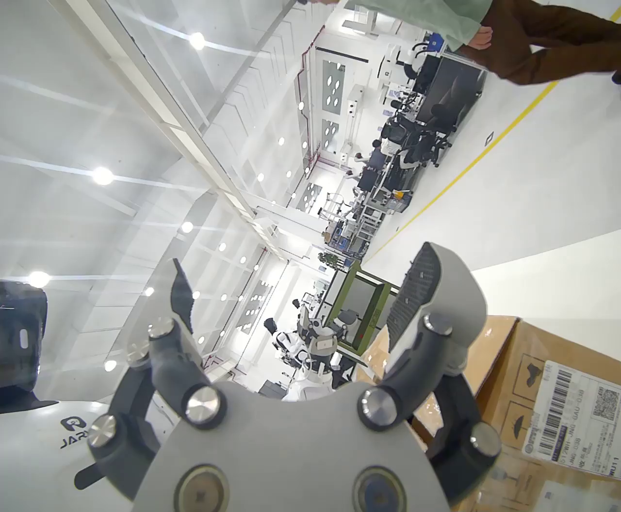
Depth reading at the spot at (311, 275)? Roughly 716 centimeters.
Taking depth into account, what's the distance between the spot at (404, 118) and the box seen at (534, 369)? I'd say 481 centimeters.
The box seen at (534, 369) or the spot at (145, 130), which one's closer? The box seen at (534, 369) is the nearer one.
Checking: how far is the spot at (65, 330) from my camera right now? Maybe 350 centimeters.
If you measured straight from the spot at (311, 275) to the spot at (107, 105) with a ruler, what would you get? ~584 centimeters
